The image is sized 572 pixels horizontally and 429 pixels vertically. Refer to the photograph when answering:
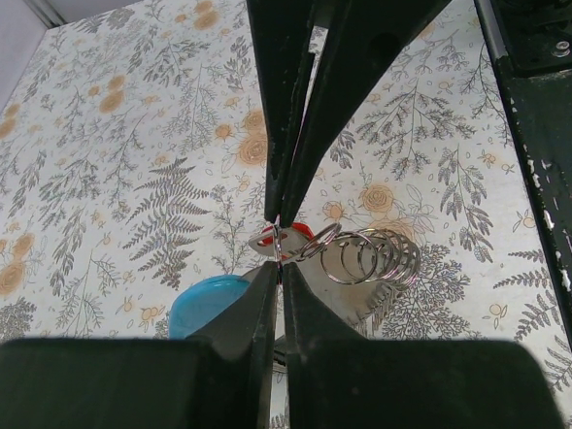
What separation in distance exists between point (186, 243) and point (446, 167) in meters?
0.25

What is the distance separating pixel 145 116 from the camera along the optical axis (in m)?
0.49

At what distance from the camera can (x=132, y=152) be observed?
459 millimetres

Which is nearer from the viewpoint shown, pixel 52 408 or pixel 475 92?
pixel 52 408

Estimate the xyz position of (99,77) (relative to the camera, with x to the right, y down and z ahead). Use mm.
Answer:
(-283, -208, 573)

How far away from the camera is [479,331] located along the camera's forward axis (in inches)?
9.95

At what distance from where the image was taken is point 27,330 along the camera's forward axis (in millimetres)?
374

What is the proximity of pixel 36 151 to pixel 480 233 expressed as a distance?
56.1cm

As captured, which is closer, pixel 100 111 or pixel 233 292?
pixel 233 292

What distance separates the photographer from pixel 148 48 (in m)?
0.57

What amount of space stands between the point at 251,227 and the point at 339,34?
26.9cm

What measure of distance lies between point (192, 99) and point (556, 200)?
1.301ft

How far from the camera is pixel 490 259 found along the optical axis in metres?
0.27

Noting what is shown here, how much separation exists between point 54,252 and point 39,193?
0.354ft

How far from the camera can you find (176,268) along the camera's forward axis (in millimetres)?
355

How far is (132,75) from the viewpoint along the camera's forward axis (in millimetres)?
545

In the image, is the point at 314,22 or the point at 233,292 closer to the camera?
the point at 314,22

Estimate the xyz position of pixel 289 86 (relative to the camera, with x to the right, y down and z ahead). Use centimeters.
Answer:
(0.1, -3.6, 10.7)

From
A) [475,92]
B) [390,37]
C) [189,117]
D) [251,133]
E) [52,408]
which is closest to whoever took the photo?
[52,408]

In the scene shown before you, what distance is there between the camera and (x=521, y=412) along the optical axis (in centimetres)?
3.0

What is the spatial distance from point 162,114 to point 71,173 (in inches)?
5.43

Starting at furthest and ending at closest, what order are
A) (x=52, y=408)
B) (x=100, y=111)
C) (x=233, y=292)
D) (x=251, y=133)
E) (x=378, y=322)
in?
(x=100, y=111), (x=251, y=133), (x=378, y=322), (x=233, y=292), (x=52, y=408)

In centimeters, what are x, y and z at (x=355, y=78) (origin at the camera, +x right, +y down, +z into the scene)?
(1.9, -3.6, 10.1)
